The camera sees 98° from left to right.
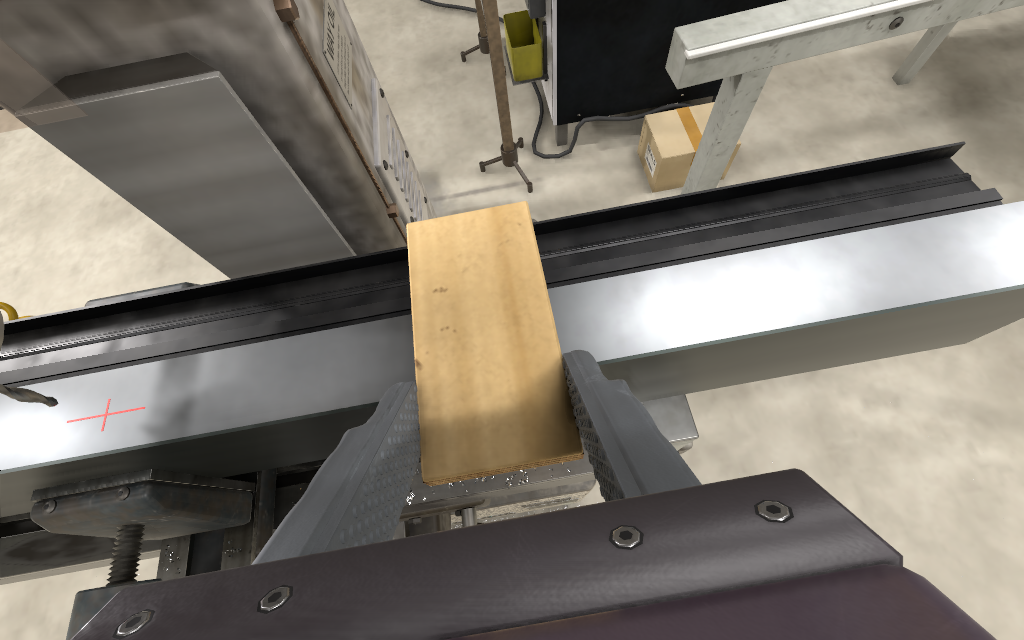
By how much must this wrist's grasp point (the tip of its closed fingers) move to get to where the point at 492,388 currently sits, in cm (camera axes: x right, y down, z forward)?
(0.0, -0.3, -0.6)

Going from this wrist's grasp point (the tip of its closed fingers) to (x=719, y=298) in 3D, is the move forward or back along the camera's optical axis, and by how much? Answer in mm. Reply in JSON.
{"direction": "forward", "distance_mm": 59}

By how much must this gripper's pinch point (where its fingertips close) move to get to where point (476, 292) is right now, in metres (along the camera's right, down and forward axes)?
(-0.008, -0.042, 0.014)

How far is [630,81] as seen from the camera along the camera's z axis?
1.502 meters

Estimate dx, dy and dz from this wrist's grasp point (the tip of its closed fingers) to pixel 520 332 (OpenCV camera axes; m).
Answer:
(0.011, -0.025, 0.003)

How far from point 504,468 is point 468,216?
0.117m

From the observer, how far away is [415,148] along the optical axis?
1822mm

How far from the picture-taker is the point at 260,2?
291 millimetres

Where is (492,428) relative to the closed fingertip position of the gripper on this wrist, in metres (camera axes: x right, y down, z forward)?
(0.000, 0.011, -0.013)

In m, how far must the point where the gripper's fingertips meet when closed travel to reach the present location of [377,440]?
0.060

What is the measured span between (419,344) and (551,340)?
0.055 metres

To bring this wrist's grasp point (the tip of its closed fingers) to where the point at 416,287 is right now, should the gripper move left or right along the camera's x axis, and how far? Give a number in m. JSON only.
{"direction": "left", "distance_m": 0.035}

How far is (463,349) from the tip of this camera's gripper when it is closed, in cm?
2.2

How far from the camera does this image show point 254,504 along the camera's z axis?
1.206ft

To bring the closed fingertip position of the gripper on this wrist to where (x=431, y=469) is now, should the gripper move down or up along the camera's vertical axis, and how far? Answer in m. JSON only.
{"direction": "down", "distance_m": 0.025}

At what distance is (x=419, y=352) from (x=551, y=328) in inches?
2.19

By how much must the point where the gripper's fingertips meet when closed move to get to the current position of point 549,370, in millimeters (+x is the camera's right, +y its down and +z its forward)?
(22, -10, -6)

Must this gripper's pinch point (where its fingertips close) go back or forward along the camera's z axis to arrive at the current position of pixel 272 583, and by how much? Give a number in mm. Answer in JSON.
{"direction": "back", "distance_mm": 116}

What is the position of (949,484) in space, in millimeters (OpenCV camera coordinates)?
(1126, 423, 1159)

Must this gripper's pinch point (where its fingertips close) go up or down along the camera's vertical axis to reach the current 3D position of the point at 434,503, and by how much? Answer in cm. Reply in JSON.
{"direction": "down", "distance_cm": 13.5}
